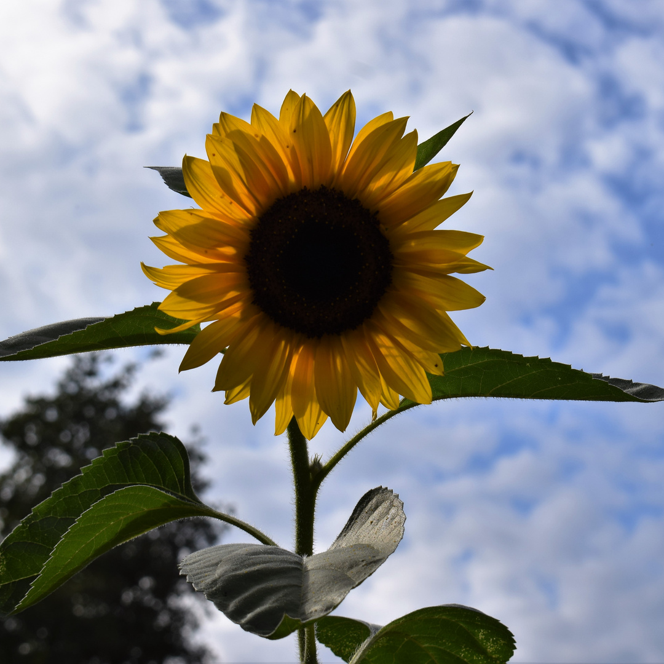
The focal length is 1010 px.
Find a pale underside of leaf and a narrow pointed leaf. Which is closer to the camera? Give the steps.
Pale underside of leaf: at (293, 576), depth ≈ 40.1 cm
Narrow pointed leaf: at (533, 379), depth ≈ 48.0 cm
Comparison: 40.1 < 48.0
Answer: pale underside of leaf
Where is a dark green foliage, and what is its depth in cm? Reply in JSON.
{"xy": [88, 335], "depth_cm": 47.8}
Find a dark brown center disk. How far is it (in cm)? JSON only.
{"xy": [318, 263], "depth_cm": 56.6}
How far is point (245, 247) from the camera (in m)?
0.543
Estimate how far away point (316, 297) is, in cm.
56.0
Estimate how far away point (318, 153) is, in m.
0.525
